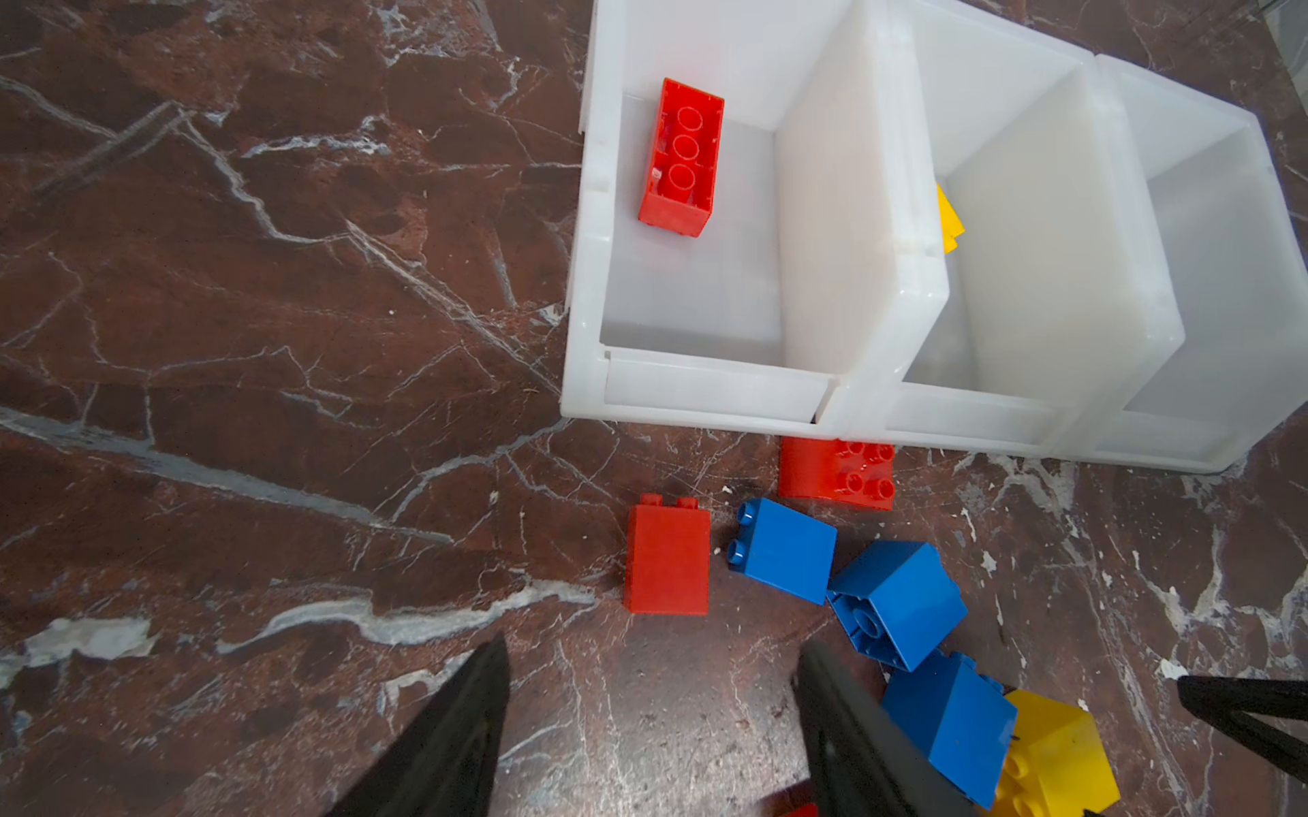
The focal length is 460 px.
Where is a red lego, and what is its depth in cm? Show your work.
Pixel: (666, 559)
Opposite edges: (627, 553), (710, 557)
Size in pixels = √((710 - 627)² + (557 - 553)²) = 83 px
True size ≈ 3.4 cm
Depth = focal length × true size / size in pixels = 460 × 3.4 / 83 = 18.8 cm
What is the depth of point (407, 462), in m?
0.182
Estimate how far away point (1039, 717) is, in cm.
20.5
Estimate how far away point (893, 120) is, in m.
0.179
